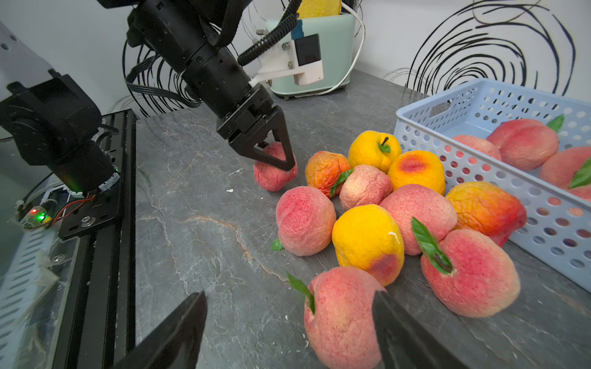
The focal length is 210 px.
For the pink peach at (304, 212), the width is 6.4 centimeters.
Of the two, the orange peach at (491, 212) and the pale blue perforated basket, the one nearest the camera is the orange peach.
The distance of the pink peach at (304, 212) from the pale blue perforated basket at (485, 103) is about 45.5 centimeters.
